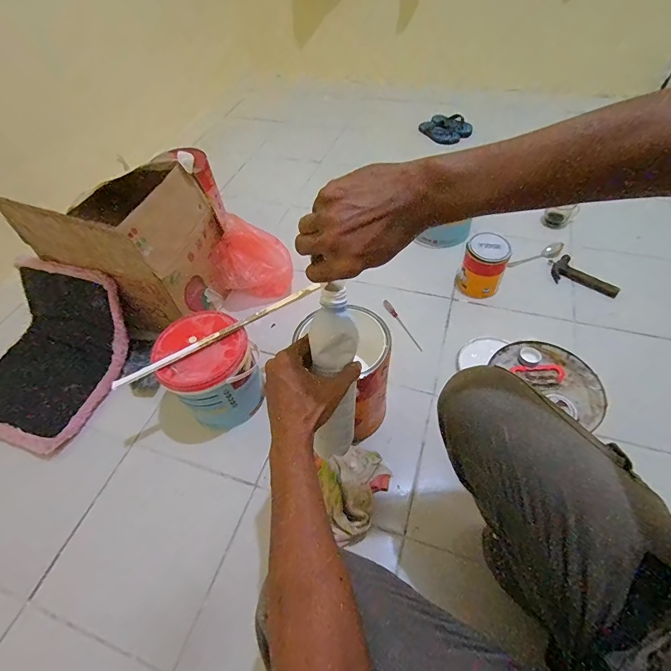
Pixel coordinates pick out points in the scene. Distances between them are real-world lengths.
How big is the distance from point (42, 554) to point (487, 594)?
834 mm

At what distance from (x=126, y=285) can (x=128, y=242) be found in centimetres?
17.0

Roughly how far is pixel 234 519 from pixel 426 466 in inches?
15.43

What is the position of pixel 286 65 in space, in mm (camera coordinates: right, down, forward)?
(-247, -1354, 1898)

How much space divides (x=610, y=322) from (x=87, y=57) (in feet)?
7.425

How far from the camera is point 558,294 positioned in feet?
3.384

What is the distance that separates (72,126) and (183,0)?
75.7 cm

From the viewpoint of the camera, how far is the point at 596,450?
397 mm

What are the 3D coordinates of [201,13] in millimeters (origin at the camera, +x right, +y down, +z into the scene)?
(-620, -1493, 1756)

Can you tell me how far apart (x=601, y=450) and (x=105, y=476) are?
0.930 m

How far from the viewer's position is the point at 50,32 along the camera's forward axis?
5.087ft

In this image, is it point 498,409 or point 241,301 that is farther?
point 241,301

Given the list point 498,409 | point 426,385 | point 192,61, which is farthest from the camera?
point 192,61

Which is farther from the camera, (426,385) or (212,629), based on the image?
(426,385)

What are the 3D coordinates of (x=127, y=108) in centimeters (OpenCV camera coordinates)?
(-101.4, -110.5, 184.9)

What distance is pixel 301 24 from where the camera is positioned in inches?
70.44

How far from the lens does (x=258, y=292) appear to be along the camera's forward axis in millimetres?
1071

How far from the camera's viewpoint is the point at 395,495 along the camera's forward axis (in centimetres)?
73.1

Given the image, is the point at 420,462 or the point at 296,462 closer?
the point at 296,462

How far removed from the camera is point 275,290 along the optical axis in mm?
1010

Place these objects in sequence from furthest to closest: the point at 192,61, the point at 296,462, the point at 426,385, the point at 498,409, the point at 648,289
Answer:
the point at 192,61, the point at 648,289, the point at 426,385, the point at 498,409, the point at 296,462

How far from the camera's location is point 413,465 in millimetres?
772

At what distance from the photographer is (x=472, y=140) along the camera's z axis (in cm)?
161.8
